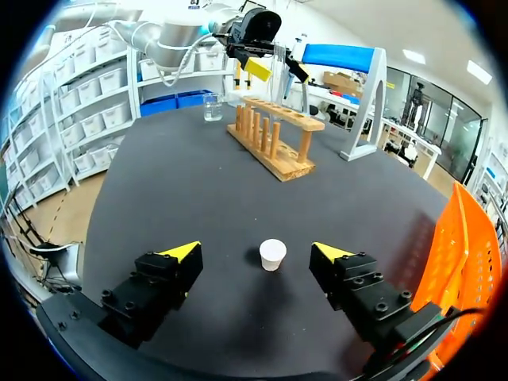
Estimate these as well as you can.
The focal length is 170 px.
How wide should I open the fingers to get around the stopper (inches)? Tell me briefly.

A grasp on the stopper requires a jaw opening of about 0.8 inches.

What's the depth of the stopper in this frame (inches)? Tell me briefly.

From the viewpoint of this photo, the stopper is 4.9 inches away.

